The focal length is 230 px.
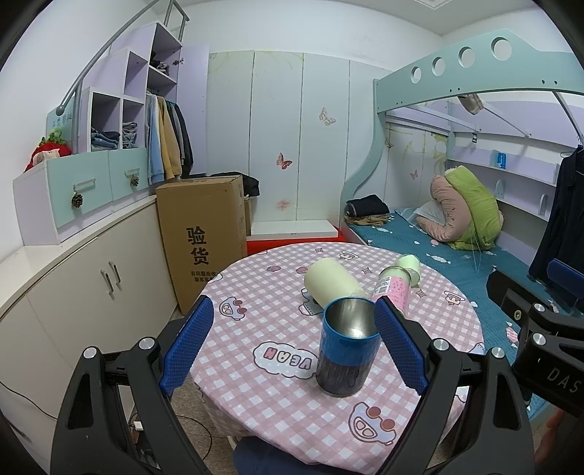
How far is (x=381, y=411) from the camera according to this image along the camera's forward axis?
0.635ft

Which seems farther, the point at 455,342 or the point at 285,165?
the point at 285,165

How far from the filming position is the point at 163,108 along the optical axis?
1.072 metres

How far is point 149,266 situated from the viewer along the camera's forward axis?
98.9cm

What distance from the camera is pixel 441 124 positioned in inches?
64.93

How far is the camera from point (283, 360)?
0.931 feet

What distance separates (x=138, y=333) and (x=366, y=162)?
6.521ft

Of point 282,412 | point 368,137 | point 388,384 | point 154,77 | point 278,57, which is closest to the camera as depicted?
point 282,412

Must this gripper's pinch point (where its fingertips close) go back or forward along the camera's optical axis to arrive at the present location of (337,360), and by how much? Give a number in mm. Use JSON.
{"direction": "forward", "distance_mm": 67}

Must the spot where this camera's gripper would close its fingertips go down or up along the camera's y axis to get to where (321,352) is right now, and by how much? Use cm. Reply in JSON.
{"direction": "down", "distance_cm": 8.7}

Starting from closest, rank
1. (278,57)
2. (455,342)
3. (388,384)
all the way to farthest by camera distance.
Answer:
1. (388,384)
2. (455,342)
3. (278,57)

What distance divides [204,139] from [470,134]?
236.0cm

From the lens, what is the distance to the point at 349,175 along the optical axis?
184.1cm

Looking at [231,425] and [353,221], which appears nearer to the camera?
[231,425]

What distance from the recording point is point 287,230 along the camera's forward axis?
1717mm

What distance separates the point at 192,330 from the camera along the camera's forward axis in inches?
3.37

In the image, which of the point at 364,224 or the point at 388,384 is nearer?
the point at 388,384

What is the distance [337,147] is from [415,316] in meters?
1.657

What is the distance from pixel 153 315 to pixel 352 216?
1.532 m

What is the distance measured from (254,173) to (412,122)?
1513 mm

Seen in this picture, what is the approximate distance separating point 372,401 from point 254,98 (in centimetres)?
188.9

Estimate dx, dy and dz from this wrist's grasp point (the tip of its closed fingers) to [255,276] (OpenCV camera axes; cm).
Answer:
(-8.3, 5.1, 36.9)

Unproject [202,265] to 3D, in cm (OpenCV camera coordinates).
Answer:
(-50.4, 15.2, 119.9)

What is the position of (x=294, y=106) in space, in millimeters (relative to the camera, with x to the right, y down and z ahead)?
(21, -1044, 1584)

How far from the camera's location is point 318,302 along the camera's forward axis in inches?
14.68

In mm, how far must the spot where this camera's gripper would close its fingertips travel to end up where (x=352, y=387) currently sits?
177

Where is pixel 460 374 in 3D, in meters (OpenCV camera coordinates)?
(0.057, 0.046, 0.049)
